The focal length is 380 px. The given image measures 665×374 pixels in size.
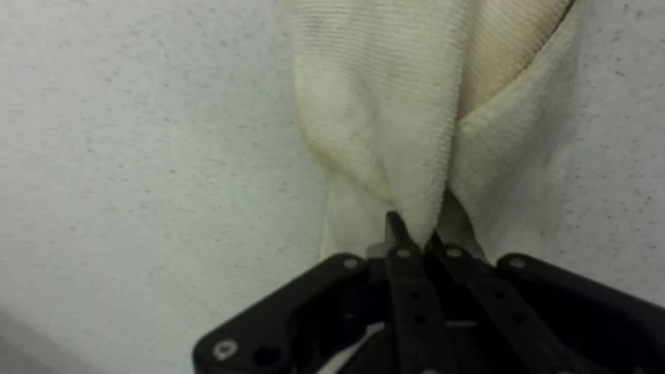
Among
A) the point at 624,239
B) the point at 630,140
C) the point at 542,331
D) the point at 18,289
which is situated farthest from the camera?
the point at 18,289

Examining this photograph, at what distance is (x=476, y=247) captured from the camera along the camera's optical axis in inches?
6.75

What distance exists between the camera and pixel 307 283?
0.361ft

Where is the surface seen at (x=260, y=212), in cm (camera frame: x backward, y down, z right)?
(-24.8, 1.6, -4.8)

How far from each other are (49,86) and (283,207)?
0.514 ft

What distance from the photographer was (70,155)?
251 millimetres

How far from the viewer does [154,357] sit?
35.1 centimetres

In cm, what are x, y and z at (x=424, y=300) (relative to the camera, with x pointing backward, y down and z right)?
(-9.6, 2.8, 2.3)

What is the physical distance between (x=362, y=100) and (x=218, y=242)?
0.163 m

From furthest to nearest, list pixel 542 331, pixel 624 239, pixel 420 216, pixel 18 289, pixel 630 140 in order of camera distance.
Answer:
pixel 18 289 → pixel 624 239 → pixel 630 140 → pixel 420 216 → pixel 542 331

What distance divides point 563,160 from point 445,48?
99mm

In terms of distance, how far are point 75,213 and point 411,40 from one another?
26.7cm

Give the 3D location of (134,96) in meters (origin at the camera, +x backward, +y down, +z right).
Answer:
(-0.222, -0.053, -0.116)

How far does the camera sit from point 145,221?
269 mm

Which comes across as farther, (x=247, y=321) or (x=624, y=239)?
(x=624, y=239)

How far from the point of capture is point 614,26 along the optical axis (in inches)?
6.40

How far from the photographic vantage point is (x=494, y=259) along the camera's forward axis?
0.587 feet

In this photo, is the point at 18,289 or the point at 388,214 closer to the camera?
the point at 388,214

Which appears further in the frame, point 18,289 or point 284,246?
point 18,289

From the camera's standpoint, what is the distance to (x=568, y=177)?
19.3 cm

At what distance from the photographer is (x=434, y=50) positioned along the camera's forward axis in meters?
0.132

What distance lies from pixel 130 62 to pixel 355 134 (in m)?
0.139

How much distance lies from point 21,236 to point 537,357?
0.361 metres
